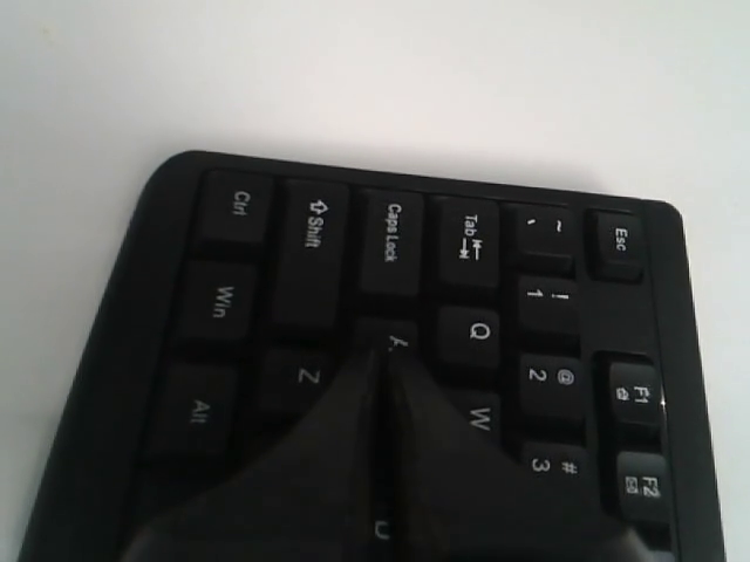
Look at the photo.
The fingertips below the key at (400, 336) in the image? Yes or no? Yes
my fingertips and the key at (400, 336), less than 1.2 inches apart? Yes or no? Yes
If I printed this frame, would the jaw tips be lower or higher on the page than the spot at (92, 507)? Higher
